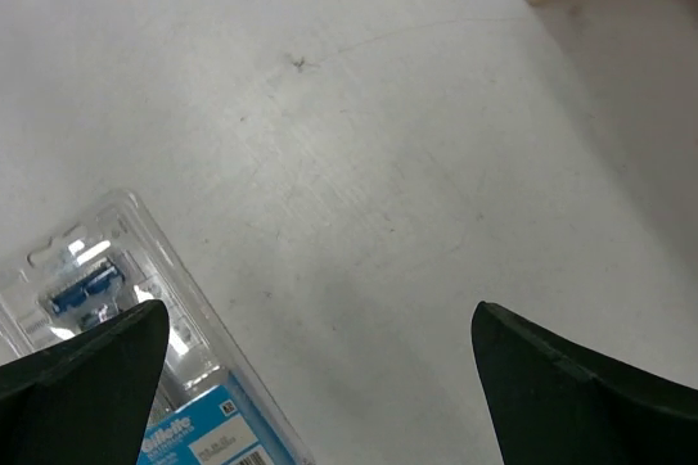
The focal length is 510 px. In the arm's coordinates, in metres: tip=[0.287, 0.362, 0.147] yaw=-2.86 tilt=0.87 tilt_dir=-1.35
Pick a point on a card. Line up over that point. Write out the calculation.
Card: at (214, 441)
Where the gripper would land: (297, 272)
Gap right in the picture: about -0.044 m
Gap up in the picture: about -0.087 m
Picture right, in the arm's axes = (cos(yaw), sin(yaw)) = (cos(-2.86), sin(-2.86)) = (-0.961, -0.278)
Picture up, in the arm's axes = (-sin(yaw), cos(yaw)) = (0.278, -0.961)
Move = gap right * picture right + gap up * picture up = -0.044 * (-0.961, -0.278) + (-0.087) * (0.278, -0.961) = (0.018, 0.096) m
New position = tip + move = (0.287, 0.362) + (0.018, 0.096) = (0.305, 0.458) m
Distance to move = sqrt(0.018^2 + 0.096^2) = 0.098 m
Lined up before the move (within 0.02 m)? 0.098 >= 0.02, so no
